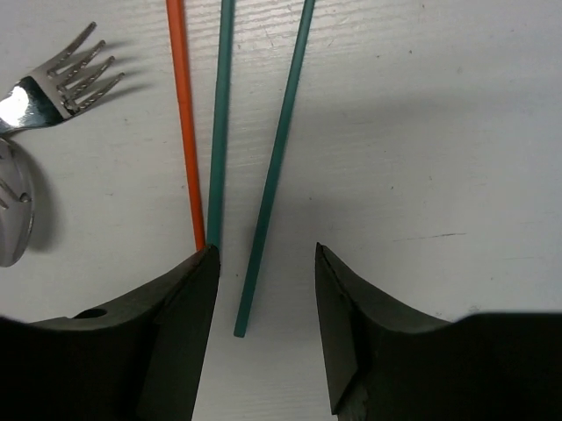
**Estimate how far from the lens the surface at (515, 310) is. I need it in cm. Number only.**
19.6

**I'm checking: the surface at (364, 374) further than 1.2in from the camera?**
Yes.

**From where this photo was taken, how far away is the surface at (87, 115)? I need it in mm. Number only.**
162

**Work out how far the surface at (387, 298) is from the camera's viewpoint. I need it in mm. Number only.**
91

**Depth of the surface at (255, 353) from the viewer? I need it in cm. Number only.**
21.4

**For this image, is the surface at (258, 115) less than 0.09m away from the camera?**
No.

